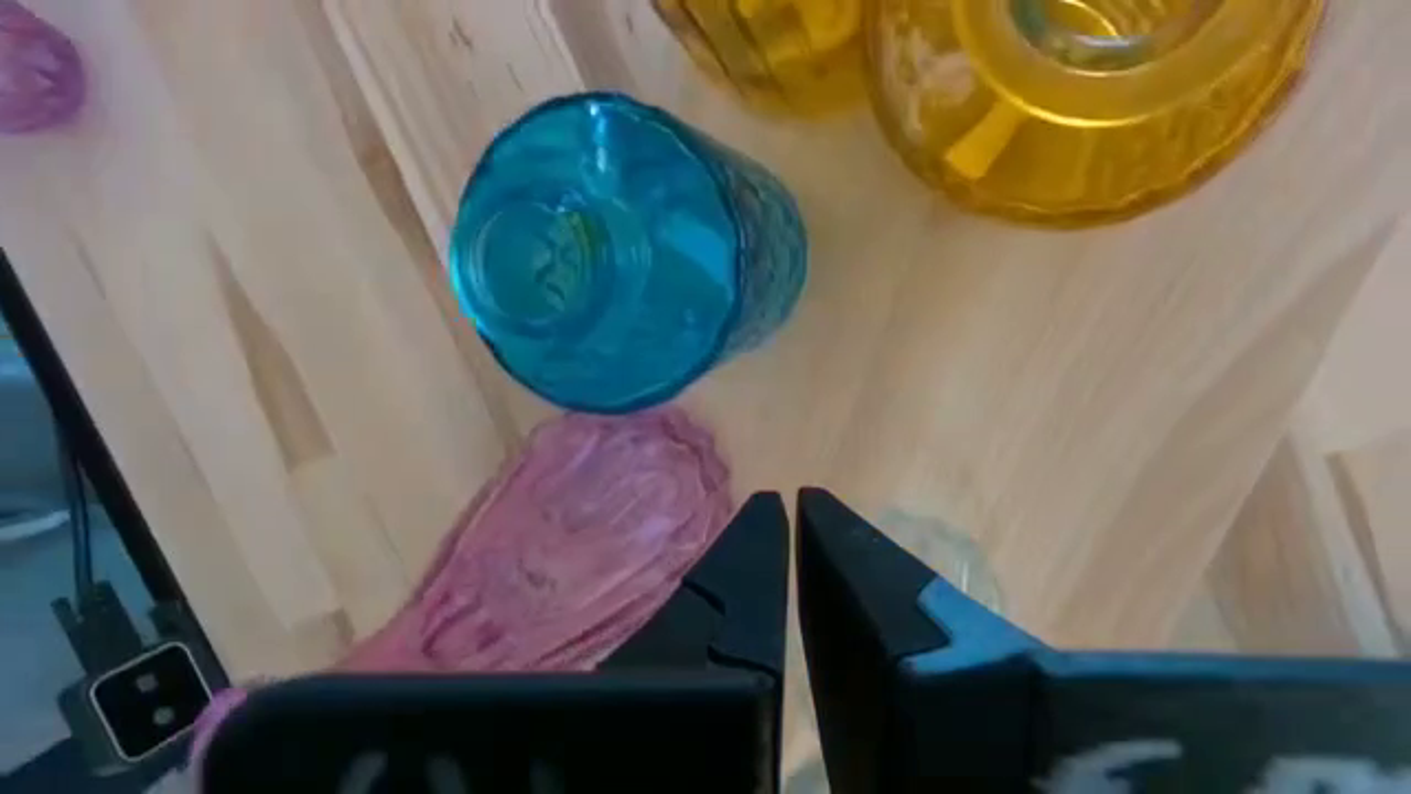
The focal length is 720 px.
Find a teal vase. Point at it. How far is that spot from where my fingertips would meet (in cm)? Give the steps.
Where the fingertips would meet: at (787, 519), depth ~ 10.9 cm
Teal vase: at (618, 243), depth ~ 12.9 cm
Forward = object depth - fingertip depth = 12.9 - 10.9 = 2.0 cm
Right of the fingertips ~ -2.9 cm
Down from the fingertips ~ -4.6 cm
Distance = sqrt(forward**2 + right**2 + down**2) = sqrt(2.0**2 + (-2.9)**2 + (-4.6)**2) = 5.8 cm
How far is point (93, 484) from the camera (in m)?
0.37
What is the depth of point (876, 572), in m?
0.08
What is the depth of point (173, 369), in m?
0.34
